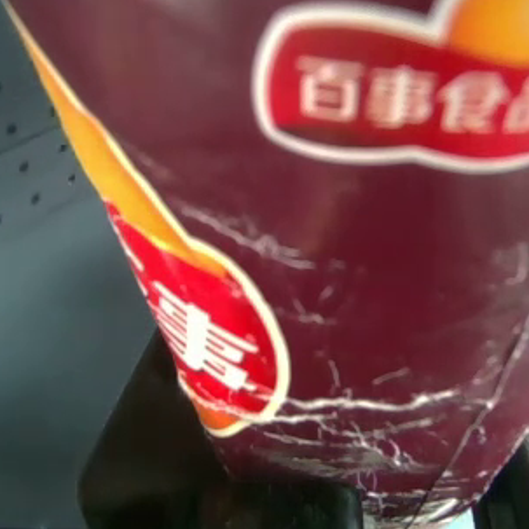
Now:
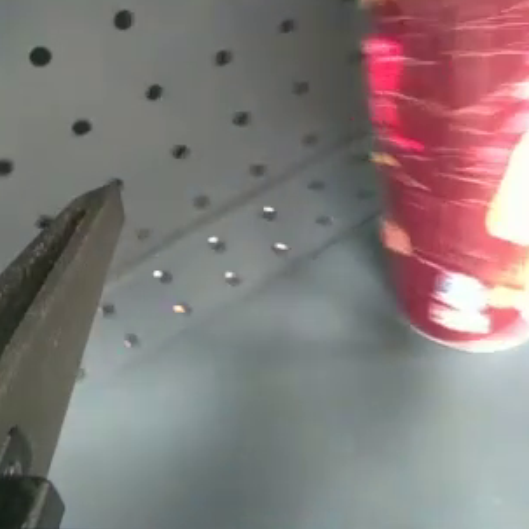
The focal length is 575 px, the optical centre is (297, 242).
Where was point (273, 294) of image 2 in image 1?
[32, 231]
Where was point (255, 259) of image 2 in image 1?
[15, 203]
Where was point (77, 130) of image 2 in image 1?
out of view
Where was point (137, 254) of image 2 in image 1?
out of view
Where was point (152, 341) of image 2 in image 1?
out of view
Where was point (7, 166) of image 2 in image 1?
out of view
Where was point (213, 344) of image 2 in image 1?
out of view
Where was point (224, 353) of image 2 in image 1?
out of view
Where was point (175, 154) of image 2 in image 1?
out of view
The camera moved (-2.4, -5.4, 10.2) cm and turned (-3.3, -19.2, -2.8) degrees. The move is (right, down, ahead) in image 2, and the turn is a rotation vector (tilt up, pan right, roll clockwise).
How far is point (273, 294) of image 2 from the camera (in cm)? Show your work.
In image 1: (32, 231)
Lens distortion: small
With the camera's turn undone = (32, 231) rotated by (3.3, 19.2, 2.8) degrees = (242, 193)
Shift in y = 193 − 294 = -101 px
Pixels from centre = 193 − 242 = -49 px
Depth = (focal length × move down − pixels from centre × move ahead) ÷ shift = (575 × (-5.4) − (-49) × 10.2) ÷ (-101) = (-3105 − (-499.8)) ÷ (-101) = -2605.2 ÷ (-101) = 25.8 cm
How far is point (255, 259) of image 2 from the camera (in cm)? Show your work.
In image 1: (15, 203)
Lens distortion: small
With the camera's turn undone = (15, 203) rotated by (3.3, 19.2, 2.8) degrees = (229, 167)
Shift in y = 167 − 259 = -92 px
Pixels from centre = 167 − 242 = -75 px
Depth = (focal length × move down − pixels from centre × move ahead) ÷ shift = (575 × (-5.4) − (-75) × 10.2) ÷ (-92) = (-3105 − (-765)) ÷ (-92) = -2340 ÷ (-92) = 25.4 cm
